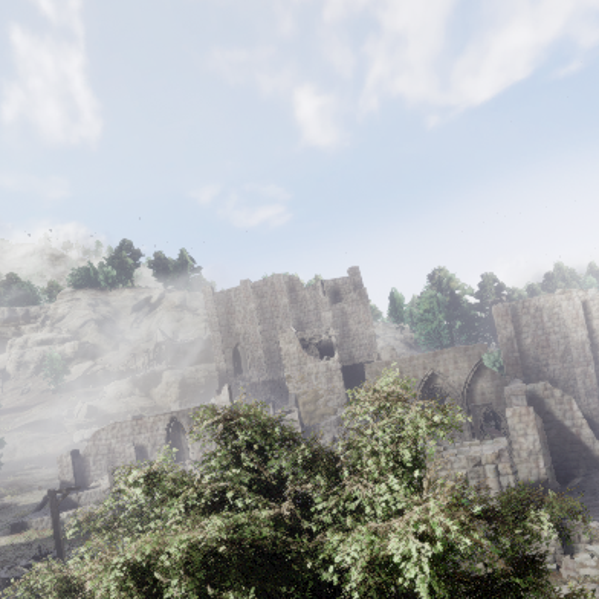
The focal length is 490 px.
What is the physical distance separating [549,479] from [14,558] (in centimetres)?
3158

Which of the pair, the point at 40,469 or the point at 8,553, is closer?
the point at 8,553

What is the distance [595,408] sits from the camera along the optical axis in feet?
112

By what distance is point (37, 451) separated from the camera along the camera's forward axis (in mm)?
67597

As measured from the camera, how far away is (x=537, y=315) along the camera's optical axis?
37199mm

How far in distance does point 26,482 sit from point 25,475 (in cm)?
401

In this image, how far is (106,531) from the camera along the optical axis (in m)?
11.1

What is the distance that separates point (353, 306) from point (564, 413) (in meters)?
36.3

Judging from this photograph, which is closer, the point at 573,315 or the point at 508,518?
the point at 508,518

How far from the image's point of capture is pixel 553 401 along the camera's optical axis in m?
27.4

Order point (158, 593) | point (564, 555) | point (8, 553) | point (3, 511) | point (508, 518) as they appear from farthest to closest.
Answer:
point (3, 511) > point (8, 553) > point (564, 555) > point (508, 518) > point (158, 593)

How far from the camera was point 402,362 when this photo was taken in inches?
1588

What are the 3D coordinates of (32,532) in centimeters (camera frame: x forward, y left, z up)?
(3534, 1930, -1727)

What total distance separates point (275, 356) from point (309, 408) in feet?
40.6

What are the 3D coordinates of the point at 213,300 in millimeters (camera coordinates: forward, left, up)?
(63491, 10716, -703)

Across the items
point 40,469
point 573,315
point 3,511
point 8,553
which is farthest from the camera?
point 40,469

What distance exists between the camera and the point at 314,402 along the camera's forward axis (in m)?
51.0

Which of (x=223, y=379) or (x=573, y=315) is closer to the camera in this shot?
(x=573, y=315)

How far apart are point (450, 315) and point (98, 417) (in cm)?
5745

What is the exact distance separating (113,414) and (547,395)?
67597 millimetres

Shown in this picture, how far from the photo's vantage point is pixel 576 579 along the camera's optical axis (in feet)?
53.9

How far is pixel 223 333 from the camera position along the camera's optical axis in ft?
207

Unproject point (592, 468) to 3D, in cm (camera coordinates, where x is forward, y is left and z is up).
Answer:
(2619, -1693, -988)
